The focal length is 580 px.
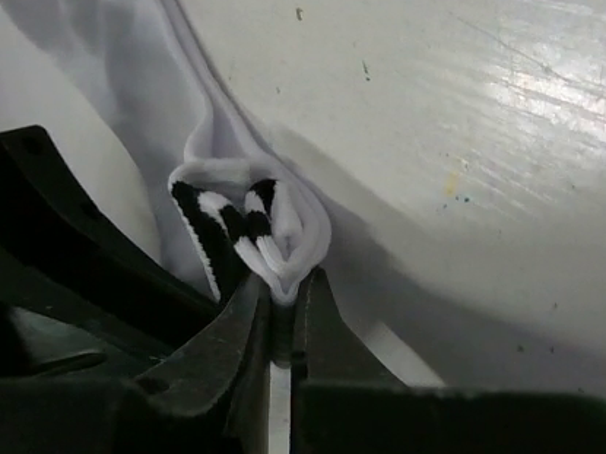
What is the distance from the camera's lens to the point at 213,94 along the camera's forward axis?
170 millimetres

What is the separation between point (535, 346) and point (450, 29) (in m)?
0.062

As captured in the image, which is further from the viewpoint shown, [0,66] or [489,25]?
[0,66]

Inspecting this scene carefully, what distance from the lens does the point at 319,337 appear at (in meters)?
0.095

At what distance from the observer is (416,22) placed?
10.8 cm

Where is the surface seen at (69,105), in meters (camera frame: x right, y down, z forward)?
(-0.131, -0.068, 0.321)

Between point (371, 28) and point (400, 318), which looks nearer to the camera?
point (371, 28)

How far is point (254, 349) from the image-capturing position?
3.73 inches

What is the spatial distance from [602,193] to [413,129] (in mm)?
40

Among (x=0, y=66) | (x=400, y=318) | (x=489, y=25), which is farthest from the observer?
(x=0, y=66)

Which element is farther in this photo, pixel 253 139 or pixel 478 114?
pixel 253 139

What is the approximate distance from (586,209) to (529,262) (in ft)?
0.053

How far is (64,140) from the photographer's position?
1.143ft

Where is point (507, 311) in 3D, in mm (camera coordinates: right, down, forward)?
(40, 17, 113)

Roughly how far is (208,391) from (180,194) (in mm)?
88

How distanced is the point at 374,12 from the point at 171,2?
8.6 cm

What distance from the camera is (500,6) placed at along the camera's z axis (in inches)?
3.68

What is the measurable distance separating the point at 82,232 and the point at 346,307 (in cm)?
9.5

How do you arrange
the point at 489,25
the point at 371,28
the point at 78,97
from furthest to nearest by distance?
the point at 78,97 > the point at 371,28 > the point at 489,25

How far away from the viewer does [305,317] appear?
0.348 ft

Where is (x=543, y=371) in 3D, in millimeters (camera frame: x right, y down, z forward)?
(46, 28, 110)

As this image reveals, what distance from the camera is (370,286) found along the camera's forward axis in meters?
0.146

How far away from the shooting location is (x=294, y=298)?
127 millimetres
